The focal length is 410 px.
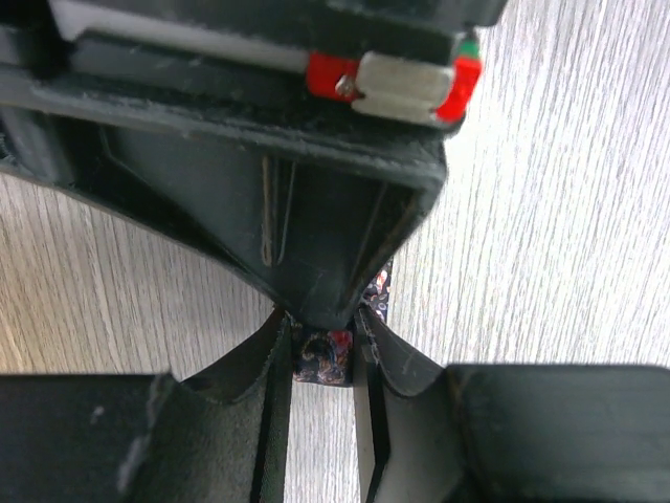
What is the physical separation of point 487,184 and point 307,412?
11.6cm

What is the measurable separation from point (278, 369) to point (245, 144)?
0.048 m

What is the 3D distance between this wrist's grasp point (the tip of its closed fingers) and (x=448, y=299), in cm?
4.8

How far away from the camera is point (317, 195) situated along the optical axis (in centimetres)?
8.1

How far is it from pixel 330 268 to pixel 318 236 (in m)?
0.012

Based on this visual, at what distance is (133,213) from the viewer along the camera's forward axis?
0.262ft

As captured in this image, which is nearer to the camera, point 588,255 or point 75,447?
point 75,447

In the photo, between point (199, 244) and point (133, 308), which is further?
point (133, 308)

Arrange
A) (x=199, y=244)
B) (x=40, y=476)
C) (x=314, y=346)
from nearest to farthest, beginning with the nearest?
(x=40, y=476), (x=199, y=244), (x=314, y=346)

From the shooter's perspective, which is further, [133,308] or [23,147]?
[133,308]

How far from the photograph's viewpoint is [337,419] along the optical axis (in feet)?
0.575

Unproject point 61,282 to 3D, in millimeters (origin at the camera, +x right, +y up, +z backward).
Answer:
(-98, -10, -145)

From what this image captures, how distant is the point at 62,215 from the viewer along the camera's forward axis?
137 mm

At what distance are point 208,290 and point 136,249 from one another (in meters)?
0.028

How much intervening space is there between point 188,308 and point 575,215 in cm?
14.8

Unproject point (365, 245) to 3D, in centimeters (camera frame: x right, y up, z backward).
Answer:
(0.6, 0.2, -8.9)

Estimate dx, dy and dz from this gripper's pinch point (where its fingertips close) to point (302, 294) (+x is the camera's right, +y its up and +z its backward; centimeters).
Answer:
(-0.6, 0.7, 4.0)

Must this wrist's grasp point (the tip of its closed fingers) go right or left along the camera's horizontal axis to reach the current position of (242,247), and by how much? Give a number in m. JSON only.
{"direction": "left", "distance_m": 0.019}

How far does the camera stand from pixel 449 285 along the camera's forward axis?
158 mm

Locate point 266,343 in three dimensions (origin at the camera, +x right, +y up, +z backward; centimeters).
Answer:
(-1.7, -2.1, -9.8)

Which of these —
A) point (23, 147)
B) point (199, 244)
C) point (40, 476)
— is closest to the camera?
point (40, 476)

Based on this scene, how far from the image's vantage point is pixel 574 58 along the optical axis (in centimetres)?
13.3

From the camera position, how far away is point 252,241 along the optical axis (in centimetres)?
9.4

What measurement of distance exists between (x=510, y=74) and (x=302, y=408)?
5.79 inches

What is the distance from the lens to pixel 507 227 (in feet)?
0.497

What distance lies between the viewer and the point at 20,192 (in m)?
0.133

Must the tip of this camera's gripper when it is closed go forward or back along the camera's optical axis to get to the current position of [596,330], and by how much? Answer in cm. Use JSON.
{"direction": "forward", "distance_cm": 2.1}
